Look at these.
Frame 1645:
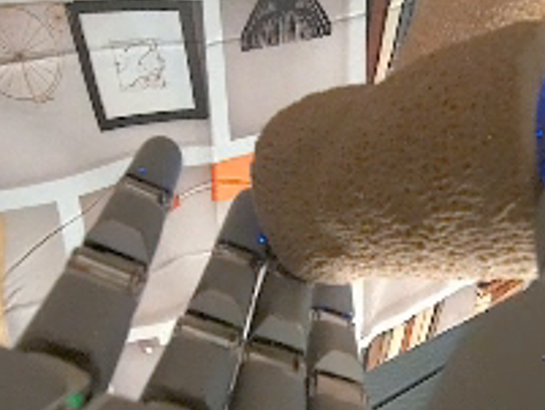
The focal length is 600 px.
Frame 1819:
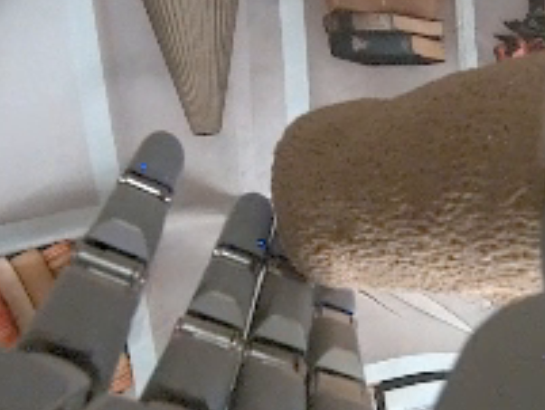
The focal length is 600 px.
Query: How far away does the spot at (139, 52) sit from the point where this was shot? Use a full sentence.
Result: In camera coordinates, the spot at (139, 52) has a depth of 46.0 centimeters.
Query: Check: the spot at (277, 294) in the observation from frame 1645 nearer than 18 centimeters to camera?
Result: yes
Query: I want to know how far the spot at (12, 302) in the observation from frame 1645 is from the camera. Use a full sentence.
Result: The spot at (12, 302) in the observation from frame 1645 has a depth from the camera of 54.4 centimeters.
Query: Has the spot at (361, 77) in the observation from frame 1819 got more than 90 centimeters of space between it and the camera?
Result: no
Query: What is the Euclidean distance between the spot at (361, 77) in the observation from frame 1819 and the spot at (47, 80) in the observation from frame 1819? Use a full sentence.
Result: The segment joining the spot at (361, 77) in the observation from frame 1819 and the spot at (47, 80) in the observation from frame 1819 has a length of 23.5 centimeters.
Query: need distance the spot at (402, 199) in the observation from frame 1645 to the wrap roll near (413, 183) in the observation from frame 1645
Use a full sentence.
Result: distance from the spot at (402, 199) in the observation from frame 1645 to the wrap roll near (413, 183) in the observation from frame 1645 is roughly 0.4 centimeters
